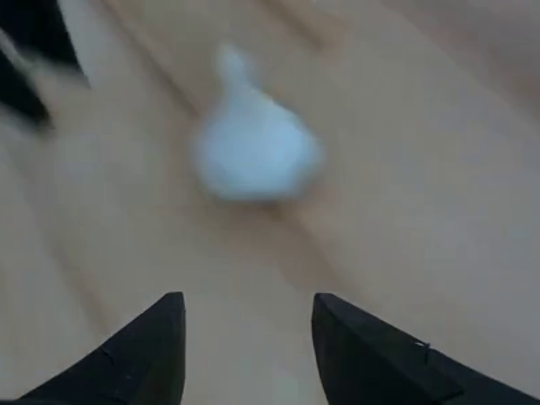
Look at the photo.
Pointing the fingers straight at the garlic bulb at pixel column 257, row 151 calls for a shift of 0.011 m to the right and 0.019 m up.
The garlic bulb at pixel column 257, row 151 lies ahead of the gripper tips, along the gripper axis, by 0.116 m.
